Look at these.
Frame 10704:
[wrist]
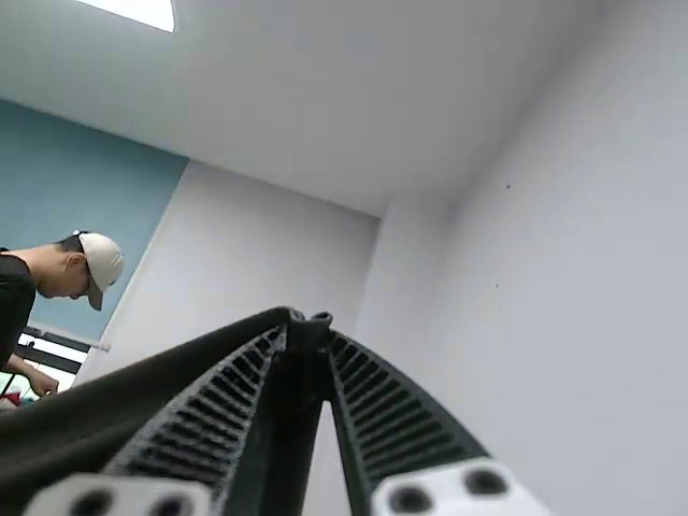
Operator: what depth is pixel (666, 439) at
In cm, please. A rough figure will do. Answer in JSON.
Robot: {"answer_cm": 58}
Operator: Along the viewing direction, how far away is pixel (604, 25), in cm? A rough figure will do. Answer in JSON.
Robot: {"answer_cm": 116}
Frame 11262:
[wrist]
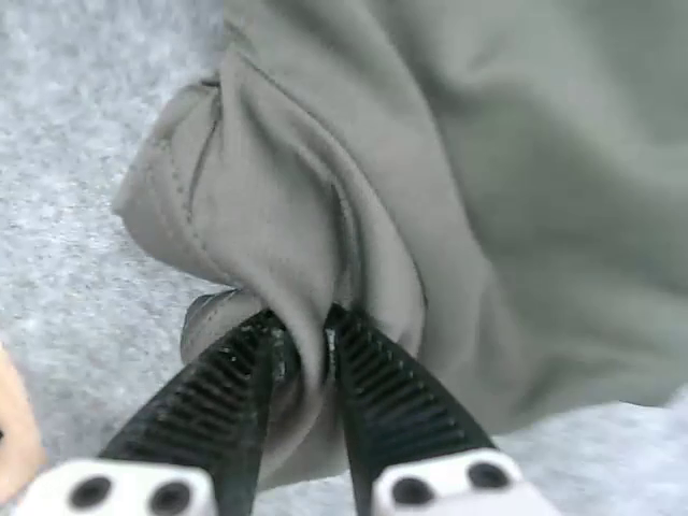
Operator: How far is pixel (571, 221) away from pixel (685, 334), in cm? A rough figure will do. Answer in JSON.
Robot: {"answer_cm": 5}
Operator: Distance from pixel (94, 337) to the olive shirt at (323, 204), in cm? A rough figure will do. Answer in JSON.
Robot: {"answer_cm": 9}
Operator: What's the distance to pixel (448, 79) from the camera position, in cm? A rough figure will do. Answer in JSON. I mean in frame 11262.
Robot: {"answer_cm": 13}
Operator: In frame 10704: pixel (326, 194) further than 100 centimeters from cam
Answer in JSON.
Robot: {"answer": true}
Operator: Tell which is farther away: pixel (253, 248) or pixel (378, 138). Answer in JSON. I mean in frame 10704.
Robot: {"answer": "pixel (253, 248)"}
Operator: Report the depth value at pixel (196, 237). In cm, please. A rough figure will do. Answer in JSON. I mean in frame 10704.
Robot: {"answer_cm": 195}
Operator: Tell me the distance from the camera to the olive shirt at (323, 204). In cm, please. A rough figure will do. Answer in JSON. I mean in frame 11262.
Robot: {"answer_cm": 14}
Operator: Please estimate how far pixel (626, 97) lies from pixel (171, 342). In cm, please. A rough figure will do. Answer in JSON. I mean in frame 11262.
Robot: {"answer_cm": 16}
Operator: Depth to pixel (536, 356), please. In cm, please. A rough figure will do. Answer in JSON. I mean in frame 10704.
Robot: {"answer_cm": 91}
